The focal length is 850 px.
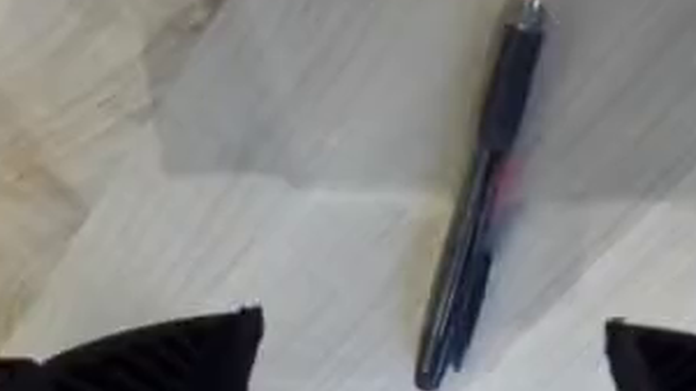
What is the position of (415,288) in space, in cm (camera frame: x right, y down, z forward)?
(2.2, 3.0, 27.5)

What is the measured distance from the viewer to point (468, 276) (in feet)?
0.86

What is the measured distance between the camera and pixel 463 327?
274mm

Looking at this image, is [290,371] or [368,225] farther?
[290,371]

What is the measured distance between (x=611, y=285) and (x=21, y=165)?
18.7cm

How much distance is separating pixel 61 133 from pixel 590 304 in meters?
0.17

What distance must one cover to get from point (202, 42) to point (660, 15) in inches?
4.91

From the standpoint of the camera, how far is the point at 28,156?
10.30 inches

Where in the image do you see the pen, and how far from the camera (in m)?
[482,181], 0.248 m

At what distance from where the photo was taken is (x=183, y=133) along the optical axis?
0.25 metres

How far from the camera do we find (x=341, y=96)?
0.802 feet

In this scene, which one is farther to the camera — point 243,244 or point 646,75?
point 243,244

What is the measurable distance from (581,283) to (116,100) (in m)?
0.15

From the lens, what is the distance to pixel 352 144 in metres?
0.25

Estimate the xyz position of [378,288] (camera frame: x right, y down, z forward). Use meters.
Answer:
(0.010, 0.030, 0.276)

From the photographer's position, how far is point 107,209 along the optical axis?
0.27 meters

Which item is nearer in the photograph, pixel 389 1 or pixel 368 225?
pixel 389 1

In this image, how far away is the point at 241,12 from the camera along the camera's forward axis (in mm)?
235
